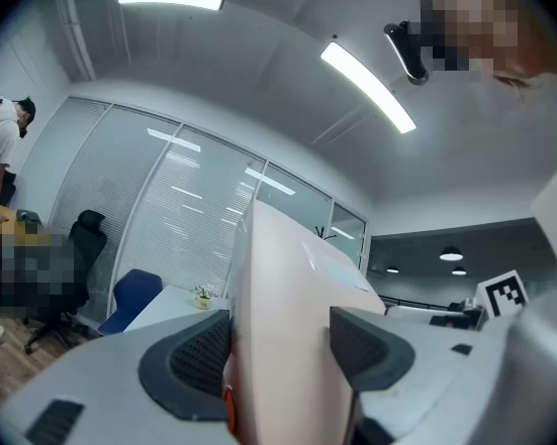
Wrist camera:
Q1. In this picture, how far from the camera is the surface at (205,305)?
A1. 35.2in from the camera.

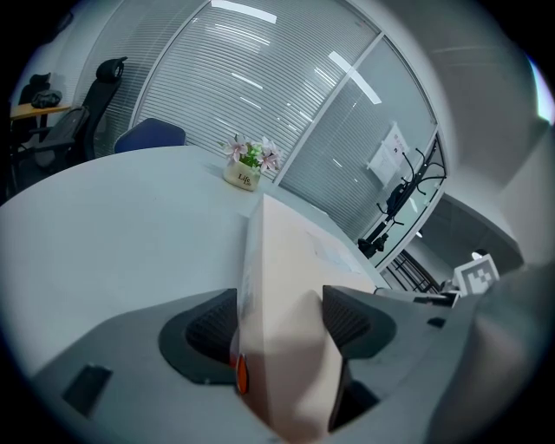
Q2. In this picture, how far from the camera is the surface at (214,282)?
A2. 4.9in from the camera.

